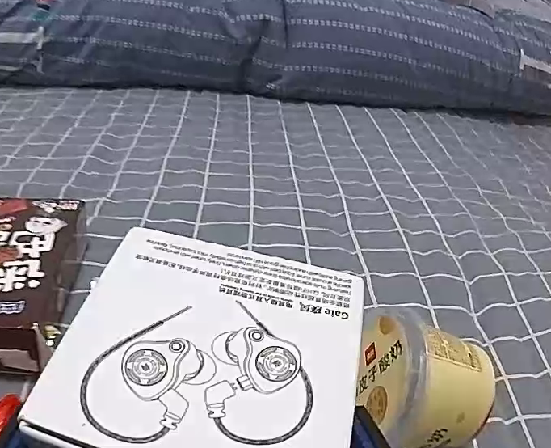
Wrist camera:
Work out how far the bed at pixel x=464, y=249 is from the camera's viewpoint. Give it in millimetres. around 474mm
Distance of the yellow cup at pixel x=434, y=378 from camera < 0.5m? yep
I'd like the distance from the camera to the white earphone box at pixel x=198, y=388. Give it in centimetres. around 10.2cm
